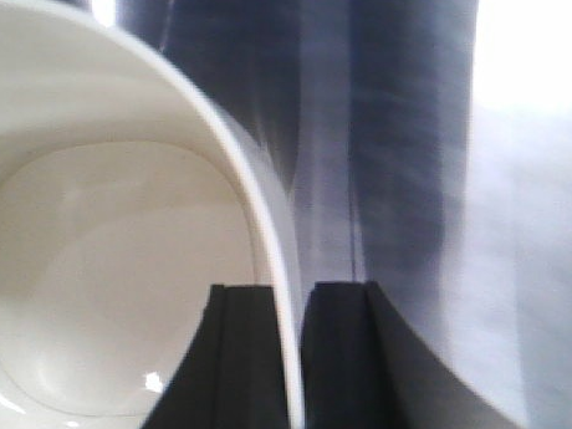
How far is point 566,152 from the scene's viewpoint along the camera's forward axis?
0.246 meters

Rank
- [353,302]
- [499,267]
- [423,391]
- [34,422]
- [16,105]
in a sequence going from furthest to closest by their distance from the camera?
[499,267] → [34,422] → [16,105] → [353,302] → [423,391]

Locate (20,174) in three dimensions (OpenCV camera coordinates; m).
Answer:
(-0.084, -0.013, 0.196)

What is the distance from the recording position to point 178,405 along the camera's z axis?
0.267 ft

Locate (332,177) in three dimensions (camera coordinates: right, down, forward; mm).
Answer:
(19, -15, 252)

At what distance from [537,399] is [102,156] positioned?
0.195 meters

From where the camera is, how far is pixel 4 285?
194 millimetres

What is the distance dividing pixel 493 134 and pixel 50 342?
7.03 inches

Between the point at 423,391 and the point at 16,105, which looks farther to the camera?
the point at 16,105

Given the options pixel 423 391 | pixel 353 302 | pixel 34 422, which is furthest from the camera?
pixel 34 422

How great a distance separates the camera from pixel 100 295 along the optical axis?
0.638ft

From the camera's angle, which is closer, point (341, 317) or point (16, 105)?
point (341, 317)

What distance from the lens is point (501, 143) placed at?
24.6cm

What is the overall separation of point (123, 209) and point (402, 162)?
0.373 ft

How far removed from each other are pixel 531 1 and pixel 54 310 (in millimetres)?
213

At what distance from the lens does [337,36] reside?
0.250m

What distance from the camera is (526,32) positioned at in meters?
0.245

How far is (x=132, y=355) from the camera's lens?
0.638 ft

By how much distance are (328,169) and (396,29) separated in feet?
0.212

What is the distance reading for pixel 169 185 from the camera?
0.647ft

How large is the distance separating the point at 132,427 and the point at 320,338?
0.365 feet

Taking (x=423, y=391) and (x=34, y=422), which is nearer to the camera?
(x=423, y=391)

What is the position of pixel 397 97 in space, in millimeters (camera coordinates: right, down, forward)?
(46, -48, 249)
